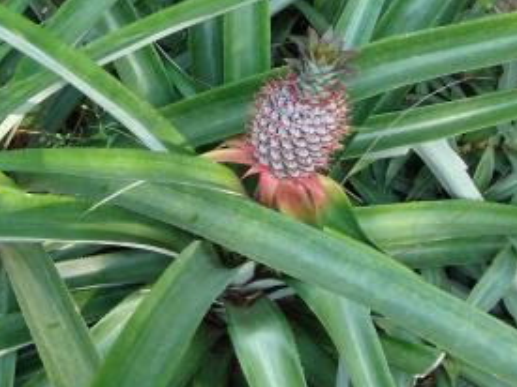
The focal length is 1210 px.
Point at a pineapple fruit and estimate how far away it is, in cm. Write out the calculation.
Position in the image: (296, 130)
Edges: (271, 205), (326, 38)
Span in pixels = sqrt((326 - 271)**2 + (205 - 38)**2) = 176 px
Physical span ~ 14.0 cm
Distance = focal length * physical span / span in pixels = 1210 * 14.0 / 176 = 96.2 cm
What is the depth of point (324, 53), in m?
0.910
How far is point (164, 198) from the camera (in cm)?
97.0
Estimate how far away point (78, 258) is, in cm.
117.3
